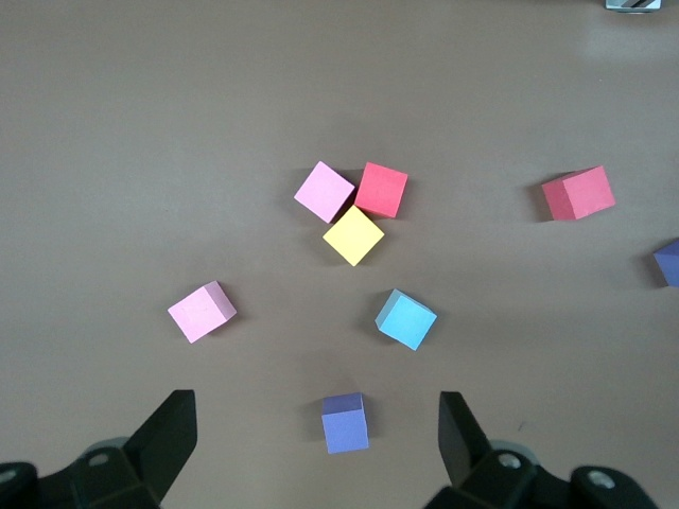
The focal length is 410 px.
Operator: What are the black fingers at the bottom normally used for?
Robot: Gripping and holding objects
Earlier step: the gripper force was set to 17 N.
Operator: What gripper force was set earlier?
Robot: 17 N
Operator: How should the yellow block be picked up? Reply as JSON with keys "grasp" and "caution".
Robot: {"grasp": "close the fingers on two opposite faces", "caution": "avoid bumping the pink and red blocks beside it"}
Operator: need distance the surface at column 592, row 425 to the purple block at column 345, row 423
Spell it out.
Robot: Four hundred nine millimetres.
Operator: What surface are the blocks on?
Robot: The blocks are on a plain grey surface.
